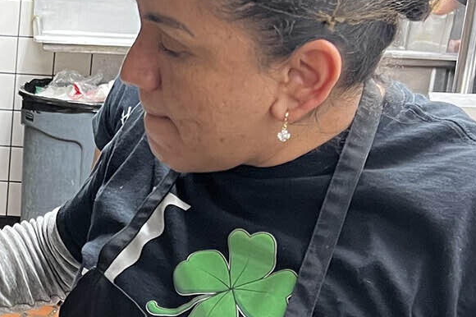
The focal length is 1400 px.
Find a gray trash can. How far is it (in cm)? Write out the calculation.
Pixel: (53, 149)
Edge pixels: (49, 211), (51, 80)
Apparent span = sqrt((51 - 49)**2 + (211 - 80)**2) = 131 px
Actual span ~ 37.1 cm
Distance from the camera = focal length * actual span / apparent span = 1400 * 37.1 / 131 = 396.5 cm
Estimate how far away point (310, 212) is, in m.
1.193
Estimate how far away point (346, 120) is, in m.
1.188
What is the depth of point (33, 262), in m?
1.430
